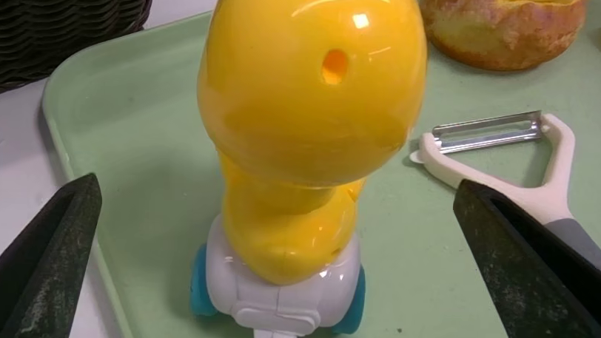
Prompt: Range to the spot at pixel [353, 225]?
A. 31.4 centimetres
B. 14.6 centimetres
Response: B

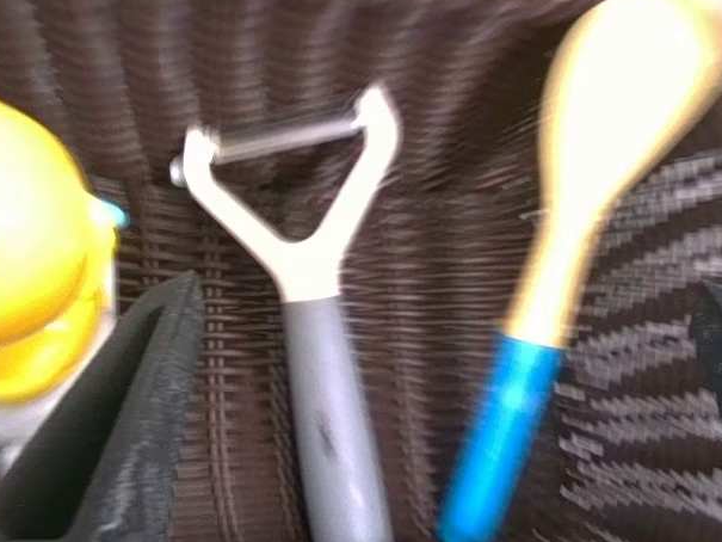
Prompt: Range to the spot at pixel [321, 47]?
A. 22.8 centimetres
B. 42.8 centimetres
Response: A

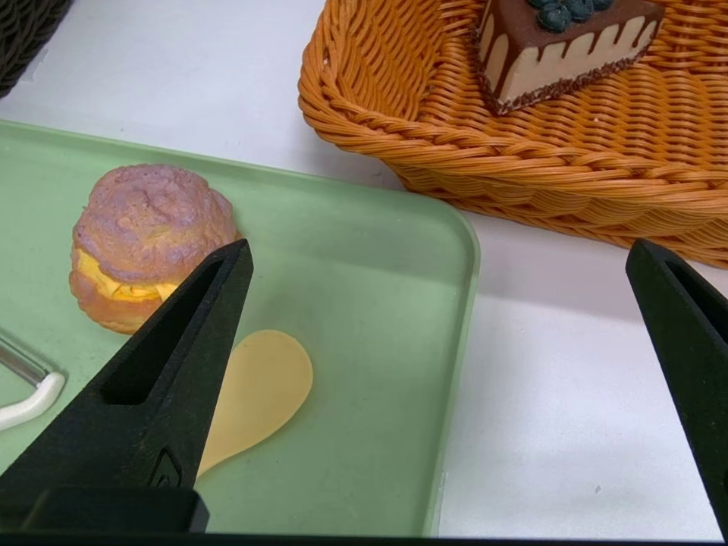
Prompt: Range to the spot at pixel [644, 524]?
A. 19.1 centimetres
B. 41.0 centimetres
Response: A

